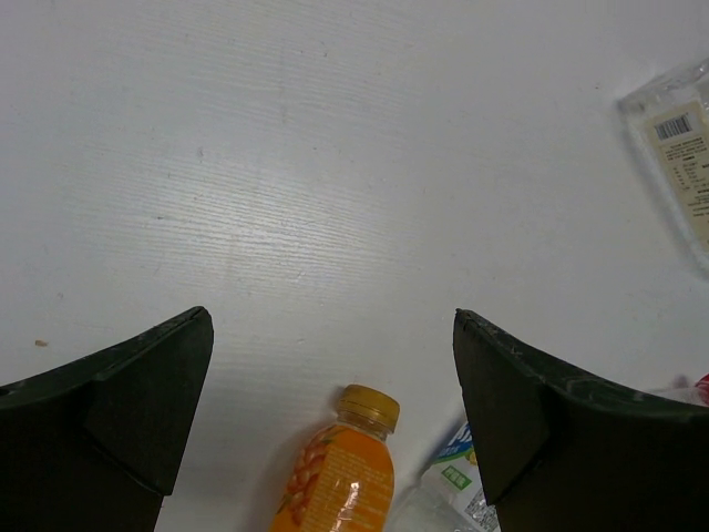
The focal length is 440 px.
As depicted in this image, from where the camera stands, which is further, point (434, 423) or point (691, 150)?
point (691, 150)

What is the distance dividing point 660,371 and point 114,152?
0.479 metres

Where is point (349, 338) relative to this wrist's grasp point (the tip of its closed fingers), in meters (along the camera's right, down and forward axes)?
(0.008, 0.032, 0.160)

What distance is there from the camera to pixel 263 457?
287 mm

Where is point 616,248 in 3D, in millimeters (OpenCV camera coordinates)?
(242, -19, 386)

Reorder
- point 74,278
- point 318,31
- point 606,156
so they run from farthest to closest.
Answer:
point 606,156 → point 318,31 → point 74,278

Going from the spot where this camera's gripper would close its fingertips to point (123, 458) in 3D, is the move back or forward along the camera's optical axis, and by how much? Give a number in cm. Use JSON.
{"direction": "back", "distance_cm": 5.8}

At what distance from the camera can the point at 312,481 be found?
24.6 centimetres

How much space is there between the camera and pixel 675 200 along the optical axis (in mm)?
398

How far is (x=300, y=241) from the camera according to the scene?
0.305 m

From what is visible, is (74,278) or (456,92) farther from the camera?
(456,92)

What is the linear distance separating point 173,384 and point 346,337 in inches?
7.83

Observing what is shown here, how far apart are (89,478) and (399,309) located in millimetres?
258

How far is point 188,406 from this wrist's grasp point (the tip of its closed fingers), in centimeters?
5.2

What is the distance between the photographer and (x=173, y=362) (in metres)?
0.116

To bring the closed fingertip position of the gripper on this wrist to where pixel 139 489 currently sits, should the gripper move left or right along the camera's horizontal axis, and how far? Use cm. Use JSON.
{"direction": "left", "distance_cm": 4.2}

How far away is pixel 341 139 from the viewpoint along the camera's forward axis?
1.047 feet

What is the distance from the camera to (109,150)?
27.4 centimetres

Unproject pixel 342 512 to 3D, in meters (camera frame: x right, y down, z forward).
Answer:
(-0.002, 0.133, 0.237)

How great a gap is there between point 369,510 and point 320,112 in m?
0.262

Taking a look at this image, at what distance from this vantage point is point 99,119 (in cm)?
27.3

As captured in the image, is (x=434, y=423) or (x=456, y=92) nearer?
(x=434, y=423)

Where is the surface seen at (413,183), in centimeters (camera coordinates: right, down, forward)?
(5.2, -6.6, 33.3)

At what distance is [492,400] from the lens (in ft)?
0.360

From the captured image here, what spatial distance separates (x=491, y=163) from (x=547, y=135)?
0.215ft

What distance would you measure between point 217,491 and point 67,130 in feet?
0.810

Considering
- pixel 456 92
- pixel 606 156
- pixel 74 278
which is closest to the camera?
pixel 74 278
